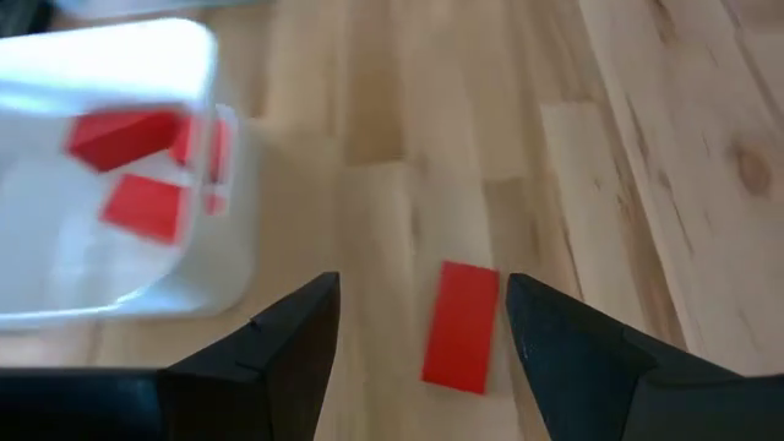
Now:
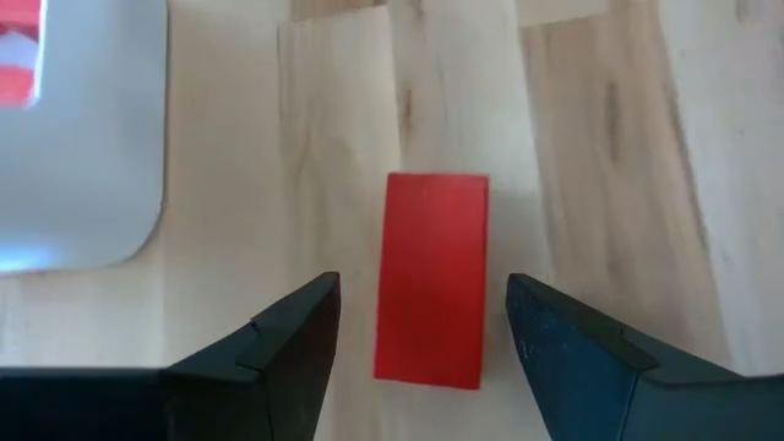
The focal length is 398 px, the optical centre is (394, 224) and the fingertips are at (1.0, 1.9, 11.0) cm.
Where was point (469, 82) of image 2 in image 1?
[453, 212]
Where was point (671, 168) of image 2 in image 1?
[567, 273]
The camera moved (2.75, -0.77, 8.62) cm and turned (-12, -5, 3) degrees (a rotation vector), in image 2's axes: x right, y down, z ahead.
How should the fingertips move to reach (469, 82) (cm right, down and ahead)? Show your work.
Match in image 1: (453, 212)
Lens distortion: small
Without the rotation = (453, 212) rotated by (12, 5, -3) degrees = (489, 122)
Shift in y = 122 − 82 = 40 px
Pixels from centre = 122 − 224 = -102 px
Depth = (focal length × move down − pixels from centre × move ahead) / shift = (398 × (-0.77) − (-102) × 8.62) / 40 = (-306.46 − (-879.24)) / 40 = 572.78 / 40 = 14.3 cm
Right of the camera = (x − centre x) × depth / focal length = (469 − 394) × 14.3 / 398 = 2.7 cm
Down from the camera = (y − centre y) × depth / focal length = (82 − 224) × 14.3 / 398 = -5.1 cm
From the fingertips = (right, down, depth) − fingertips = (2.7, -5.1, 14.3) − (1.0, 1.9, 11.0) = (1.7, -7.0, 3.3) cm
If I closed now, would that point be between the fingertips? no
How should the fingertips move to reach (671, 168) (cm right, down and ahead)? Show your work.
Match in image 1: (567, 273)
Lens distortion: small
Without the rotation = (567, 273) rotated by (12, 5, -3) degrees = (610, 179)
Shift in x = 610 − 671 = -61 px
Pixels from centre = 610 − 394 = 216 px
Depth = (focal length × move right − pixels from centre × move ahead) / shift = (398 × 2.75 − 216 × 8.62) / (-61) = (1094.5 − 1861.92) / (-61) = -767.42 / (-61) = 12.6 cm
Right of the camera = (x − centre x) × depth / focal length = (671 − 394) × 12.6 / 398 = 8.8 cm
Down from the camera = (y − centre y) × depth / focal length = (168 − 224) × 12.6 / 398 = -1.8 cm
From the fingertips = (right, down, depth) − fingertips = (8.8, -1.8, 12.6) − (1.0, 1.9, 11.0) = (7.8, -3.7, 1.6) cm
If I closed now, would that point be between the fingertips? no
